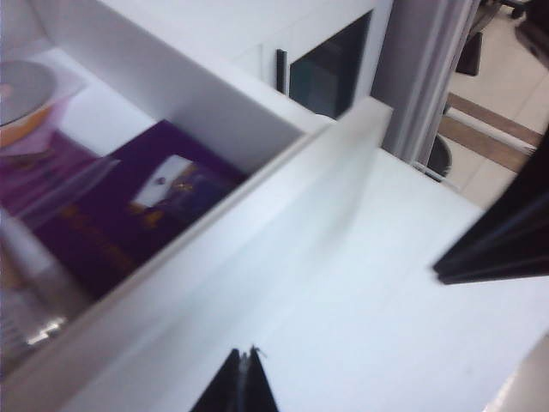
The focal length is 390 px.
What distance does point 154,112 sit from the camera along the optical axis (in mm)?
380

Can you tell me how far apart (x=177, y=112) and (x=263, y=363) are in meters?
0.279

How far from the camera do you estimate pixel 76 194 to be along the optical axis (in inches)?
12.31

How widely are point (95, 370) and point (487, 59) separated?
2.522 metres

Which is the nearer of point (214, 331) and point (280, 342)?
point (214, 331)

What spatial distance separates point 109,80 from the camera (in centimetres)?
41.3

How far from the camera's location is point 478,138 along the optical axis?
178.8 cm

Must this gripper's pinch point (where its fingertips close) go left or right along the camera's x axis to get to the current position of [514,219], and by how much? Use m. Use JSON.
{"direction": "right", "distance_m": 0.090}

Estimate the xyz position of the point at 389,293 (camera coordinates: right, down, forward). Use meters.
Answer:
(0.131, 0.107, 0.479)

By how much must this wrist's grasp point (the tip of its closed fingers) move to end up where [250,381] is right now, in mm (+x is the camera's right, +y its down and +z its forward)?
(3, 0, -11)

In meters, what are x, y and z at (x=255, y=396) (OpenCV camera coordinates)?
(-0.005, 0.038, 0.079)

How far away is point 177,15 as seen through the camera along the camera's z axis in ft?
1.423

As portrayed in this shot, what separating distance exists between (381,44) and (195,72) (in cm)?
73.6

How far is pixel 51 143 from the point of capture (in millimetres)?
361

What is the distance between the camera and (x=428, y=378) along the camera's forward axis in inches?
16.68

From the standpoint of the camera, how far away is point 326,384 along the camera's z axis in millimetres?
419

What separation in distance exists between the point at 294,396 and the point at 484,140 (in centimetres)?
172.1

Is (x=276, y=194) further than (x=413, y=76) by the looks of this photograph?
No

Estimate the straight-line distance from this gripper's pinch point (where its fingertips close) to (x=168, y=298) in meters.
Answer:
0.074

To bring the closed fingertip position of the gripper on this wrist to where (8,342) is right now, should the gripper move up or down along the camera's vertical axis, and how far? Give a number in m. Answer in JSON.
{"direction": "down", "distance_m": 0.046}

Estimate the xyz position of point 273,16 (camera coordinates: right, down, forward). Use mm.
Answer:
(-13, -273, 562)

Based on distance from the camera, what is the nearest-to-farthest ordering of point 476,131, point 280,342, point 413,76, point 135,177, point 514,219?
point 514,219 < point 135,177 < point 280,342 < point 413,76 < point 476,131

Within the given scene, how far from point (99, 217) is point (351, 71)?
72.4 cm

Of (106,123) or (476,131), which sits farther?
(476,131)

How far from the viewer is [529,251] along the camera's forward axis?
0.437 ft

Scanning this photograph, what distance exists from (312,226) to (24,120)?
1.034 feet

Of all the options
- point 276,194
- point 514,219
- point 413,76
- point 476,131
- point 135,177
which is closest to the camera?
point 514,219
